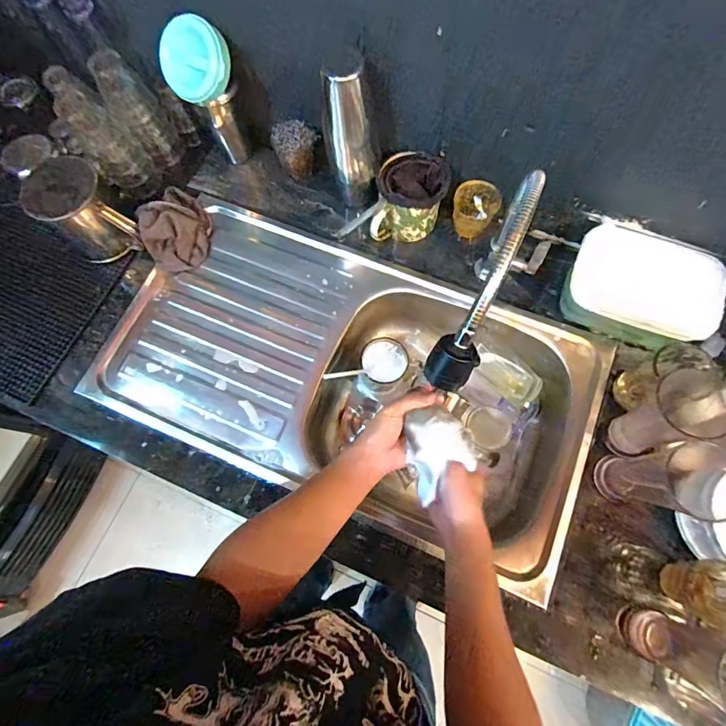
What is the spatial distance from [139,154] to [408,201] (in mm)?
444

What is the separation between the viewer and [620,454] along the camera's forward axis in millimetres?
591

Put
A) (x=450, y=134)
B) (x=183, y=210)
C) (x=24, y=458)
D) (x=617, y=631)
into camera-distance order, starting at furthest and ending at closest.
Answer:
1. (x=24, y=458)
2. (x=183, y=210)
3. (x=450, y=134)
4. (x=617, y=631)

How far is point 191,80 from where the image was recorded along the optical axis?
64.6cm

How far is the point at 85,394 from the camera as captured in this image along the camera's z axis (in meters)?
0.651

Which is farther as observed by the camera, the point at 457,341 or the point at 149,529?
the point at 149,529

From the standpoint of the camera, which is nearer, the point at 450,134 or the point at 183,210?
the point at 450,134

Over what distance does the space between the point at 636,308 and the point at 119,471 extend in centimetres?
160.4

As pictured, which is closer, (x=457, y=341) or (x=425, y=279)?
(x=457, y=341)

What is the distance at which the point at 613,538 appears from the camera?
579 millimetres

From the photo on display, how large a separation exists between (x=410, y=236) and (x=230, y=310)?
32.6 cm

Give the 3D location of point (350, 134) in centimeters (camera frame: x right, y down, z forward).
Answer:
(-1.7, -33.0, 61.9)

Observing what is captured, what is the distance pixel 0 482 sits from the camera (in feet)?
3.739

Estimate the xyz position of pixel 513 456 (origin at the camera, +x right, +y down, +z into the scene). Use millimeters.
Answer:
(257, 160, 733)

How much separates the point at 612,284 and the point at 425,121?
14.15 inches

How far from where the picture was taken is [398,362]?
2.298 feet

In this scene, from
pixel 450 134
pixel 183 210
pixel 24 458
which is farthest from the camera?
pixel 24 458

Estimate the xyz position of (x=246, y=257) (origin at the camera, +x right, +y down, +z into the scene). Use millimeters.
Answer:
(-207, -186, 756)

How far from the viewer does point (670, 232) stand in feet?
2.042

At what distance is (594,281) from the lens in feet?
2.044

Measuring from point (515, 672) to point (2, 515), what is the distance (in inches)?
53.19

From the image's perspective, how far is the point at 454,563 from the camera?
18.59 inches

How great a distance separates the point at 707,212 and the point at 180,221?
773mm
